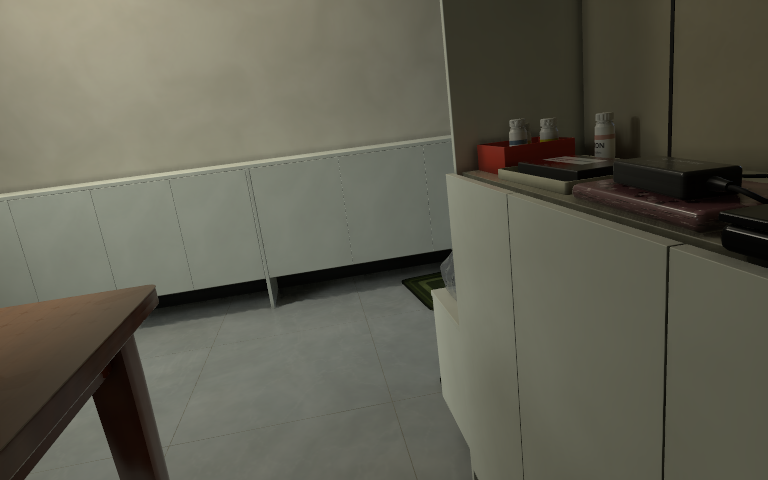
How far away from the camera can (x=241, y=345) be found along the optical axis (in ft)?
7.978

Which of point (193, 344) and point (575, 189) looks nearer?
point (575, 189)

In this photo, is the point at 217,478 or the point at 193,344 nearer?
the point at 217,478

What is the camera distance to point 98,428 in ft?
6.080

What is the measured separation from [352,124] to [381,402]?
188.0cm

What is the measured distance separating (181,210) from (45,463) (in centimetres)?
137.6

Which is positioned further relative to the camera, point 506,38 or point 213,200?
point 213,200

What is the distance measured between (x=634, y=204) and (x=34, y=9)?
10.937ft

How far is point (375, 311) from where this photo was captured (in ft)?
8.699

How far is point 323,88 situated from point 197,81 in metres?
0.751

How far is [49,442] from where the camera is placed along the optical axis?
64.3 cm

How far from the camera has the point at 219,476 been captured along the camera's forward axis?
59.30 inches

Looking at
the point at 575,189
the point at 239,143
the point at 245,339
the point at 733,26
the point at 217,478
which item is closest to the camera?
the point at 575,189

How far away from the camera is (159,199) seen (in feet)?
8.690

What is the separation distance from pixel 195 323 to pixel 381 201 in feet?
4.254

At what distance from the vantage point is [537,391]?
778mm

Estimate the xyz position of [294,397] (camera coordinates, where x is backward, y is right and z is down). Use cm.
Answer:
(-189.9, -35.3, 62.1)

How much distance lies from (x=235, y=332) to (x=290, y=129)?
1.291m

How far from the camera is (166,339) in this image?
262.5 cm

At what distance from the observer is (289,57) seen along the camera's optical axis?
294.4 cm

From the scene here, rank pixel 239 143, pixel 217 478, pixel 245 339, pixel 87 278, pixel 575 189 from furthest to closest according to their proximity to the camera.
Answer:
1. pixel 239 143
2. pixel 87 278
3. pixel 245 339
4. pixel 217 478
5. pixel 575 189

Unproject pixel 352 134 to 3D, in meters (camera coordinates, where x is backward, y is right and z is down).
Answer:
(-3.105, -0.203, -0.680)

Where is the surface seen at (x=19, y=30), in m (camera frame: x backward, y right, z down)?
(-2.694, -2.038, -1.171)
